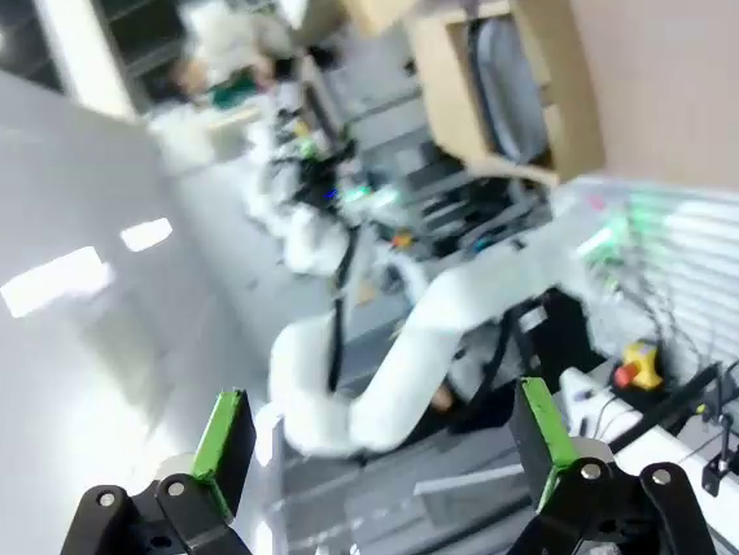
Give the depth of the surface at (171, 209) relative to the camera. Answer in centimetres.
About 465.7 centimetres from the camera.
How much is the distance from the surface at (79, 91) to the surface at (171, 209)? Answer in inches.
Roughly 64.2 inches.
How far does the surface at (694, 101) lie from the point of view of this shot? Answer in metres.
The camera is 0.374 metres from the surface at (694, 101).
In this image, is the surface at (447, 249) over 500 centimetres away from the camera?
No.
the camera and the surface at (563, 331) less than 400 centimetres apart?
Yes.
